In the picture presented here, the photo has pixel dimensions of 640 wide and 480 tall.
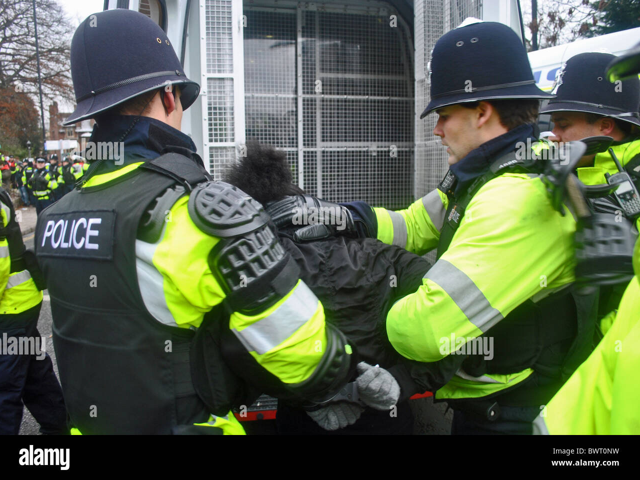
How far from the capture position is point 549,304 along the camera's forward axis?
1709mm

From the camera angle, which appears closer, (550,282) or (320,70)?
(550,282)

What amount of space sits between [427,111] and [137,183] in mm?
1241

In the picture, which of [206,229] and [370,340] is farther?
[370,340]

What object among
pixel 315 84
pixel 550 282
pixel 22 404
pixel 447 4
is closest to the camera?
pixel 550 282

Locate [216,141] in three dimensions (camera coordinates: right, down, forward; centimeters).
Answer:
(-80, -76, 351)

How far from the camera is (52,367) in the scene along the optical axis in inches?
133

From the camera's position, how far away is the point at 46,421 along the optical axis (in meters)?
3.38

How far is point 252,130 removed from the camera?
15.0 feet

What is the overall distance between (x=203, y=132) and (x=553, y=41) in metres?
14.7

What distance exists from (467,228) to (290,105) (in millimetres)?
3527

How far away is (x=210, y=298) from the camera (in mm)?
1380

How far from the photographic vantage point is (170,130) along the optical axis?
1.59 metres

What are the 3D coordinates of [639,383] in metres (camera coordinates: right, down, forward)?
(0.61, 0.27, 0.86)

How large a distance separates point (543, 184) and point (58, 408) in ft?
11.9

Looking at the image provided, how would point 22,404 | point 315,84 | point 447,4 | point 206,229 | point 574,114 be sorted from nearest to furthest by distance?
point 206,229
point 574,114
point 22,404
point 447,4
point 315,84

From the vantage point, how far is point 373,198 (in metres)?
5.11

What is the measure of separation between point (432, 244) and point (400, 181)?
2.82 meters

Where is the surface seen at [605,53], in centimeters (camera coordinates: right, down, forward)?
(171, -112, 271)

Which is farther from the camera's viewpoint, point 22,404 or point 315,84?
point 315,84

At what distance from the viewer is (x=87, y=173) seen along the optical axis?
157 centimetres

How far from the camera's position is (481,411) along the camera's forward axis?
5.80ft

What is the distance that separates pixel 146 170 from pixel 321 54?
3.82 meters
